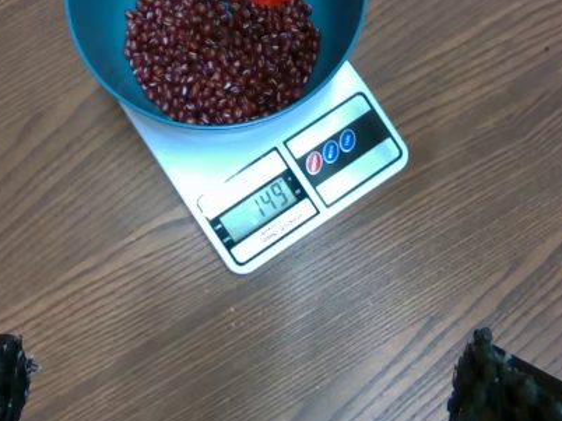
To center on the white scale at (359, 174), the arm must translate right.
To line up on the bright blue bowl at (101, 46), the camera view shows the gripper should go up.
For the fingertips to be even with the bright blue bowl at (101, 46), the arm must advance 215 millimeters.
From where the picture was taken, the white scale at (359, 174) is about 319 millimeters away.
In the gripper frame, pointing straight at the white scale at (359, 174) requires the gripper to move down.
